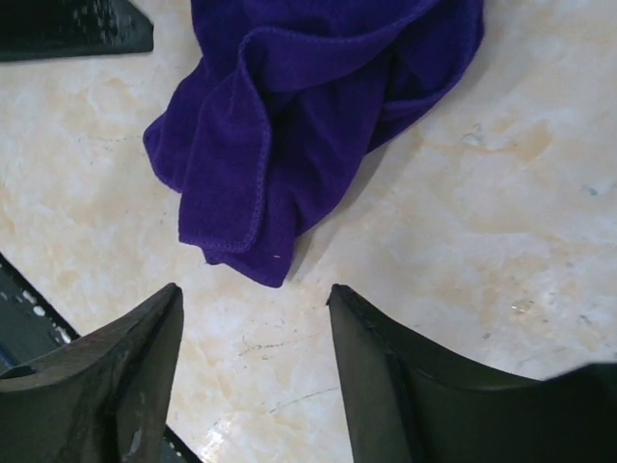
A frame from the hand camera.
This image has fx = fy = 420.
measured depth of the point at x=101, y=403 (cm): 7.0
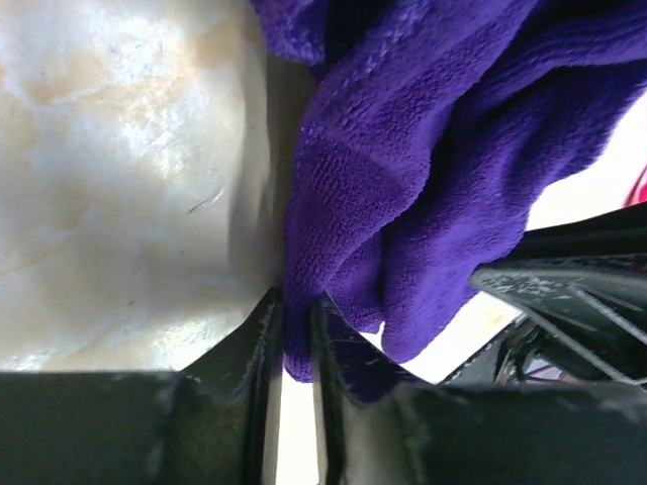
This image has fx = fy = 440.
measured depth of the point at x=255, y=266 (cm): 13.9
